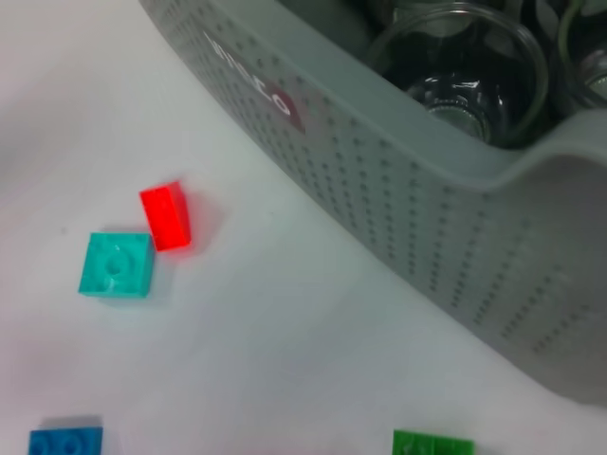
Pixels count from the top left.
From the lens, the surface at <452, 409> is about 24.3 cm away.
The surface at <361, 300> lies at roughly 26.6 cm from the camera.
The surface at <306, 136> and the surface at <457, 236> differ in depth, and the closer of them is the surface at <457, 236>.
The distance separating the surface at <361, 300> and the surface at <21, 103> is roughly 23.4 cm.
Relative to the camera, the surface at <21, 103> sits at a depth of 34.1 cm.
The scene depth at the surface at <287, 412> is 25.3 cm.
